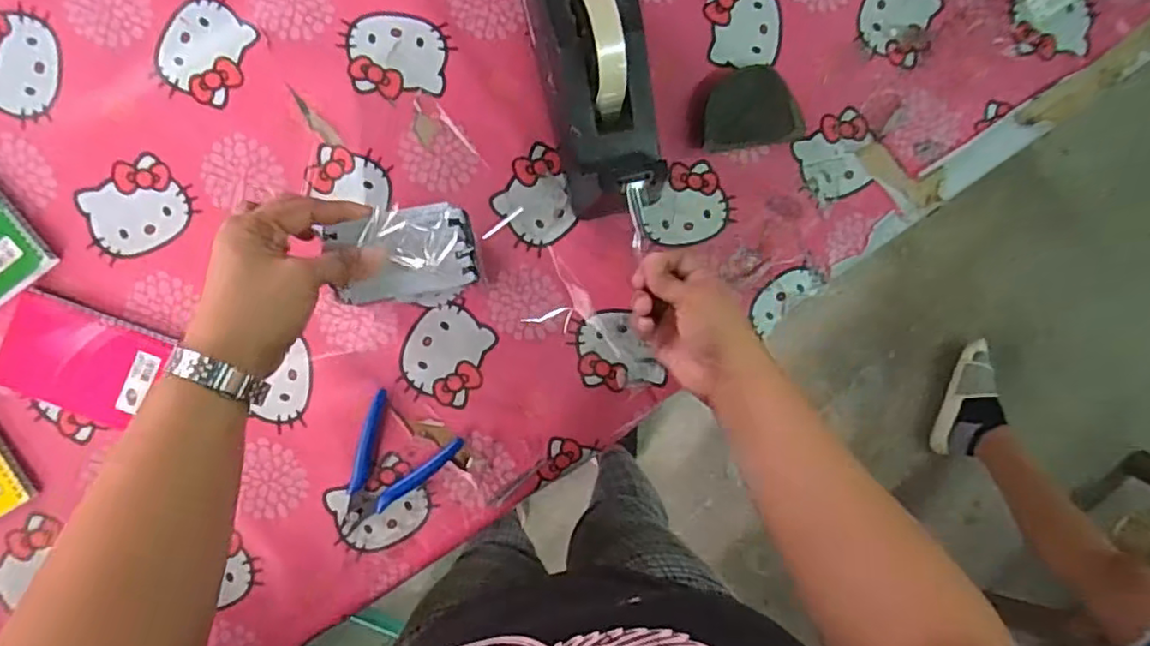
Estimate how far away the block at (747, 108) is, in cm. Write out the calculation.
Edges: (701, 122), (804, 122)
True size ~ 9.1 cm
Size in pixels = 804 - 701 = 103 px
Focal length ~ 630 px
Distance = focal length * true size / size in pixels = 630 * 9.1 / 103 = 55.7 cm
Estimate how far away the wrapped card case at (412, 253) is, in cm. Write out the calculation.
Edges: (324, 247), (471, 230)
True size ~ 9.7 cm
Size in pixels = sqrt((471 - 324)**2 + (247 - 230)**2) = 148 px
Distance = focal length * true size / size in pixels = 630 * 9.7 / 148 = 41.3 cm
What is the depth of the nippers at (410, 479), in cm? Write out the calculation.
Edges: (384, 389), (351, 531)
True size ~ 12.4 cm
Size in pixels = sqrt((384 - 351)**2 + (531 - 389)**2) = 146 px
Distance = focal length * true size / size in pixels = 630 * 12.4 / 146 = 53.5 cm
